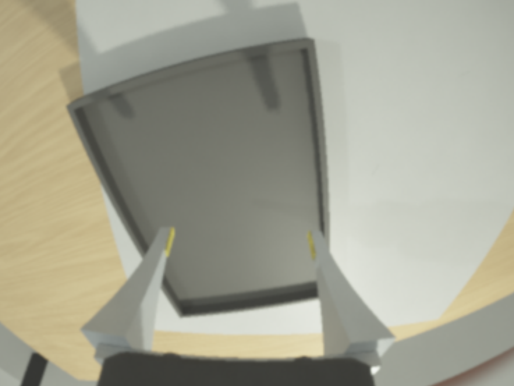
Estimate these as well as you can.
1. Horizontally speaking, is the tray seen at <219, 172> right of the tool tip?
No.
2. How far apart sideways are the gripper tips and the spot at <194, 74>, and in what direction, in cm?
Left: 2.2 cm.
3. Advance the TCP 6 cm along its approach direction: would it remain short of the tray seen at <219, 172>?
No.
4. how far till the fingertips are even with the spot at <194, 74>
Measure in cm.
3.6 cm.
